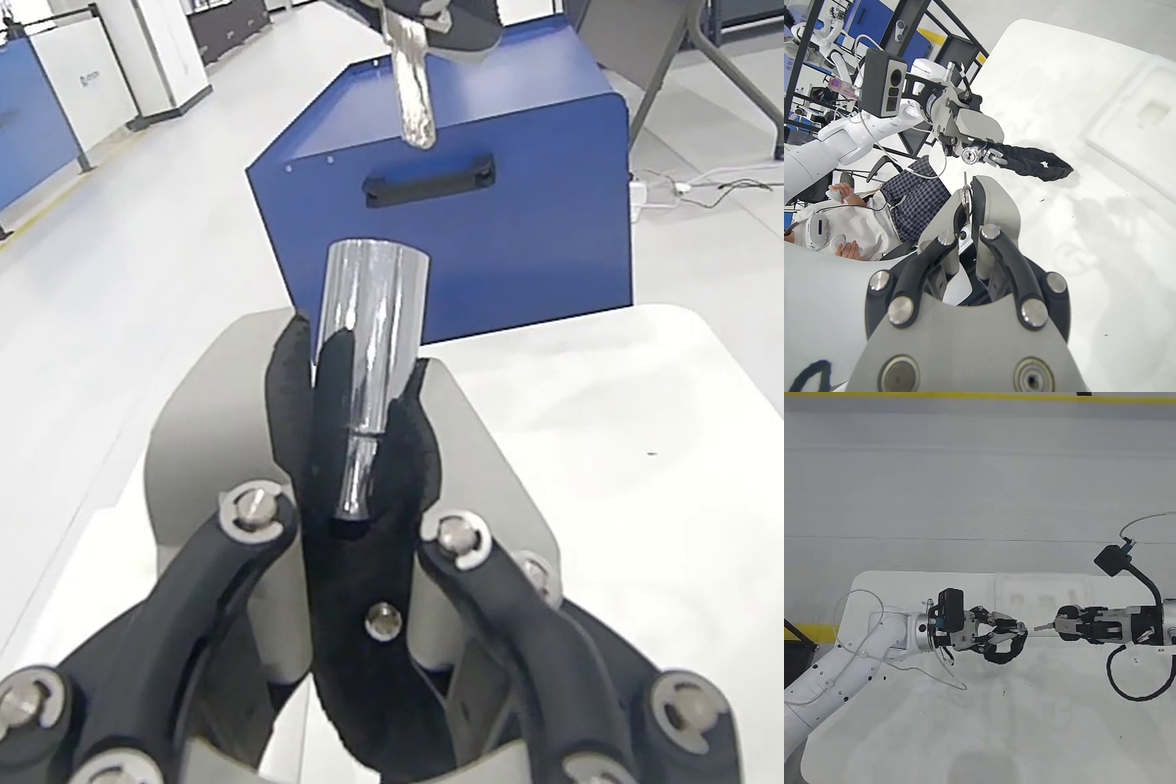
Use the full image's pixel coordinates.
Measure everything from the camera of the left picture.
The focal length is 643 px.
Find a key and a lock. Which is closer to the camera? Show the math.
Key: at (412, 85), depth ≈ 14.0 cm
Lock: at (362, 367), depth ≈ 11.8 cm
Comparison: 11.8 < 14.0
Closer to the camera: lock
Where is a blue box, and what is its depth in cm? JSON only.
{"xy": [454, 198], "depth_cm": 69.2}
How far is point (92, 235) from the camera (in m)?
3.59
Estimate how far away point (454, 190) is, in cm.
66.4
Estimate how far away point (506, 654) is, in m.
0.08
